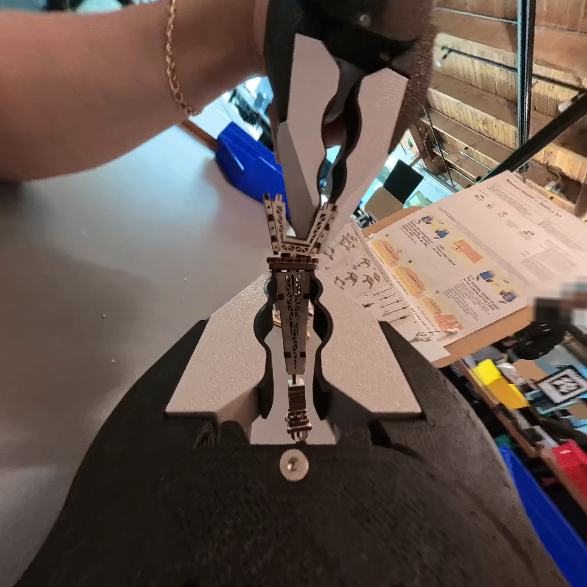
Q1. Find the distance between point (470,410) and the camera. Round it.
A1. around 6 centimeters

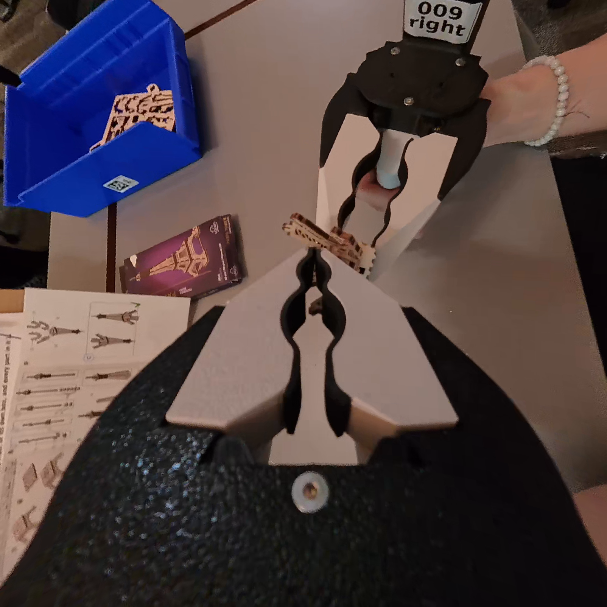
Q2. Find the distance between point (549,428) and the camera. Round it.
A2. around 26 centimeters

